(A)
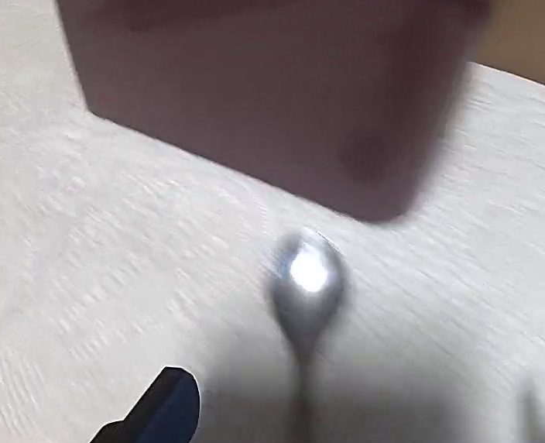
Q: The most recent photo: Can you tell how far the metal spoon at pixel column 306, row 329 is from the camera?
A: 157 mm
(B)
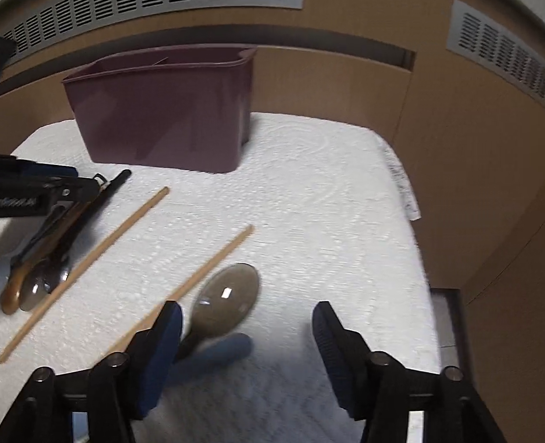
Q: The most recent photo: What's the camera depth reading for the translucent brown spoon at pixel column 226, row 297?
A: 157 mm
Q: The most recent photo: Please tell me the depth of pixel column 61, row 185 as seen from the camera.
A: 150 mm
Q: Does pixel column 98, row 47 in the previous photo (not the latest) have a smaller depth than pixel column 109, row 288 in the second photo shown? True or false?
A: false
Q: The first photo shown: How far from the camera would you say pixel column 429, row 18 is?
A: 110 mm
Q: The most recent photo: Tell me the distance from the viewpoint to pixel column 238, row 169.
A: 248 mm
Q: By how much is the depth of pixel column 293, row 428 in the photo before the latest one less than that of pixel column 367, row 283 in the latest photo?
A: 36 mm
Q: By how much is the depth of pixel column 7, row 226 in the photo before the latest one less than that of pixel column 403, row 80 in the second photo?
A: 105 mm
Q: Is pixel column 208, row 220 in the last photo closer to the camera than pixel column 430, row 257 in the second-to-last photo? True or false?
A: false
